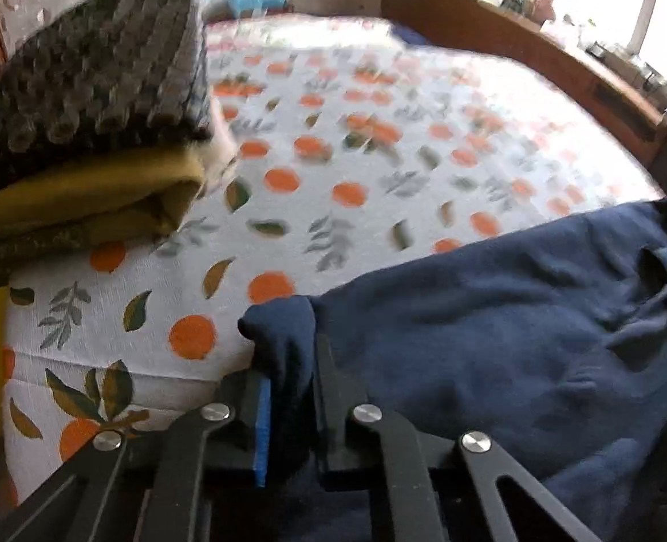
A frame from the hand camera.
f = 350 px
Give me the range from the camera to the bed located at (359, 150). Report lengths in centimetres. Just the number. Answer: 23.6
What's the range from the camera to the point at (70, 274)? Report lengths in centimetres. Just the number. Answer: 14.2
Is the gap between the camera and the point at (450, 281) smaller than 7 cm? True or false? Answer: false
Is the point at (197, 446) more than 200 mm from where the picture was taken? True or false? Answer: false
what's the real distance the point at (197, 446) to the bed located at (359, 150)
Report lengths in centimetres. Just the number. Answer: 21.4
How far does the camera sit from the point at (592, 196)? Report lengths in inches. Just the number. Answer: 10.6
